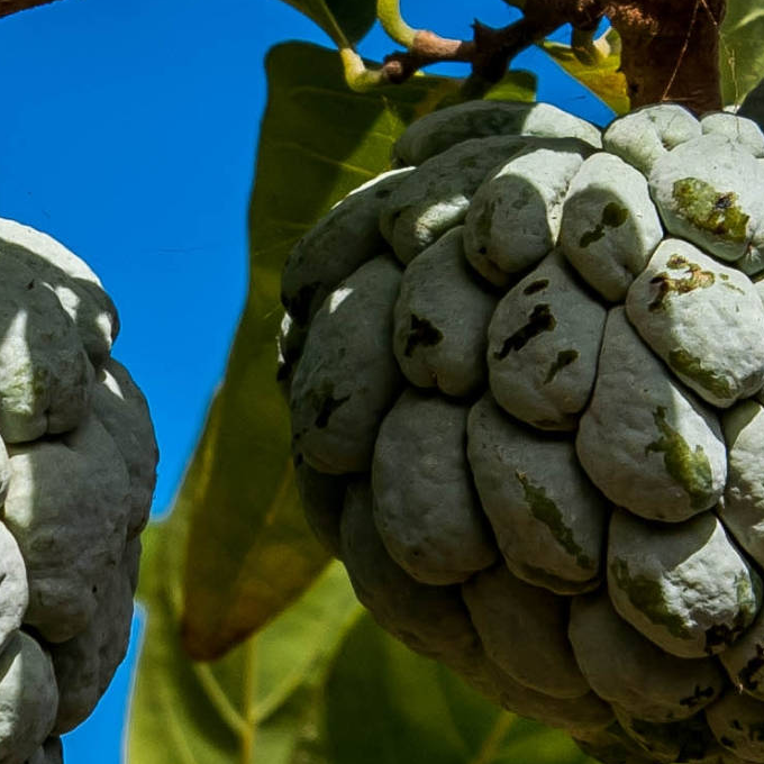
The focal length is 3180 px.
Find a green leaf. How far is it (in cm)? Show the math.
Position in the image: (249, 392)
Edge pixels: (211, 656), (336, 56)
Span in pixels = √((336 − 211)² + (656 − 56)²) = 613 px
Physical span ≈ 6.5 cm
Distance = focal length × physical span ÷ span in pixels = 3180 × 6.5 ÷ 613 = 33.7 cm
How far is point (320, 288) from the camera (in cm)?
29.3
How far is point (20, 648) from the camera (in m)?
0.270
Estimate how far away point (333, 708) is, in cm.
39.6
